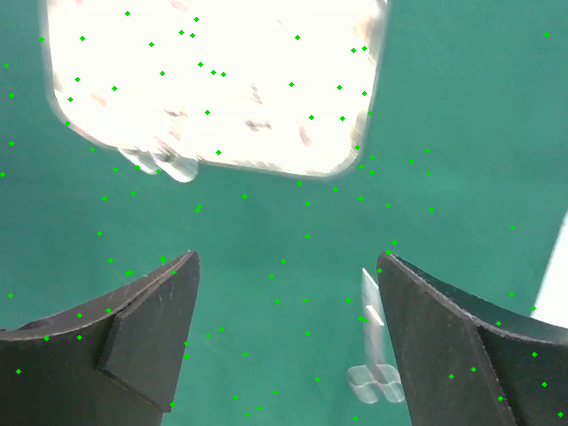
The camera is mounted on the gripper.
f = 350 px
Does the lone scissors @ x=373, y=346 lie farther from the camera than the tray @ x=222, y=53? yes
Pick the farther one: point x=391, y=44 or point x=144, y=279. point x=391, y=44
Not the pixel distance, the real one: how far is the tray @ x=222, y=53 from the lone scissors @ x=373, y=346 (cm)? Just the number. 29.6
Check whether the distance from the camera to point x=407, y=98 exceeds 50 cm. no
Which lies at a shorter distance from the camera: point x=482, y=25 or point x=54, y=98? point x=482, y=25
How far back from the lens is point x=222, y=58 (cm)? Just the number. 27.8
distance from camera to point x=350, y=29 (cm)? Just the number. 26.4
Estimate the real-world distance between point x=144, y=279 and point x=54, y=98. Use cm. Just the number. 27.3
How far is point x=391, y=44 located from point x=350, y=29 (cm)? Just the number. 3.3
